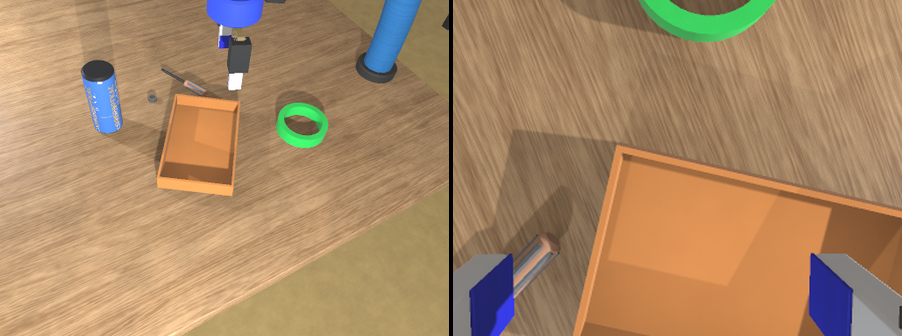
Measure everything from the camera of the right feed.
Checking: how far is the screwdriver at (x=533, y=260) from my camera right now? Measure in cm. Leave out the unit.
24.8

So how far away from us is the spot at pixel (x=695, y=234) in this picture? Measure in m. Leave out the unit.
0.267

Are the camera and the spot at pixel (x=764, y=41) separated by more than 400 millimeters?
No

